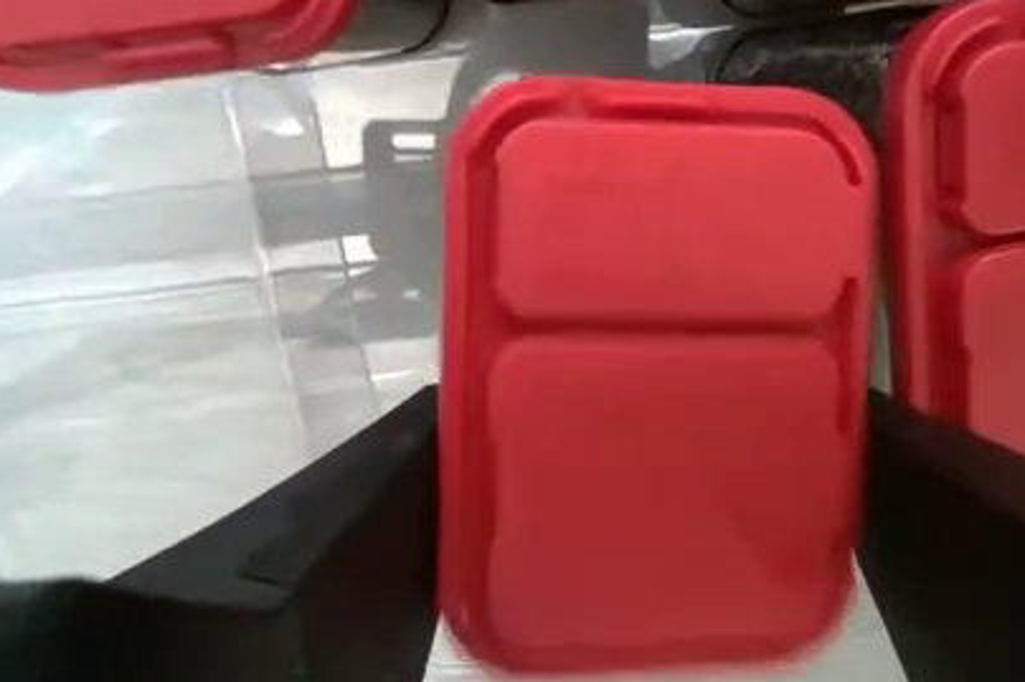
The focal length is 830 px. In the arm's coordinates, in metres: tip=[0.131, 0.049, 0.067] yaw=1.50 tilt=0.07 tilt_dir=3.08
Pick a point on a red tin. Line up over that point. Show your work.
Red tin: at (658, 366)
Going straight down, the gripper lands at: (654, 417)
Gap right in the image ≈ -0.002 m
Gap up in the image ≈ 0.015 m
Image right, in the arm's axes = (cos(yaw), sin(yaw)) = (cos(1.50), sin(1.50)) = (0.071, 0.997)
Image up, in the arm's axes = (-sin(yaw), cos(yaw)) = (-0.997, 0.071)
Move = gap right · image right + gap up · image up = -0.002 · (0.071, 0.997) + 0.015 · (-0.997, 0.071) = (-0.015, -0.001) m
Goal = tip + move = (0.131, 0.049) + (-0.015, -0.001) = (0.116, 0.048) m
Length of the move = √((-0.015)² + (-0.001)²) = 0.015 m
Lined up before moving (within 0.02 m)? 0.015 < 0.02, so yes
